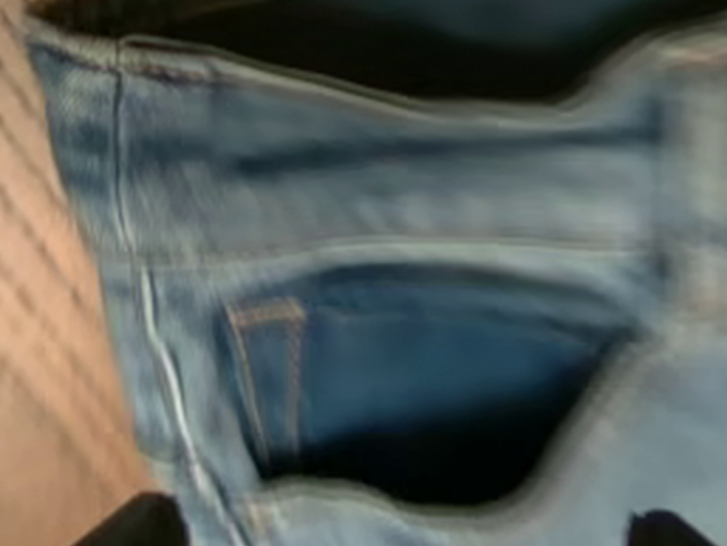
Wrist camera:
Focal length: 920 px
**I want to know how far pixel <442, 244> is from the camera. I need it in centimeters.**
17.4 centimeters

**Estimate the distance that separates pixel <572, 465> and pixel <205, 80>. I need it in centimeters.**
11.3 centimeters

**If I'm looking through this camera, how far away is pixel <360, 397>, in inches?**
7.5 inches

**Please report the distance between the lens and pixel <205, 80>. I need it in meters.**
0.157 meters

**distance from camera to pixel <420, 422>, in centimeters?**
19.4 centimeters

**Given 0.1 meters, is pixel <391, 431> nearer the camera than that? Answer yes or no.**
no

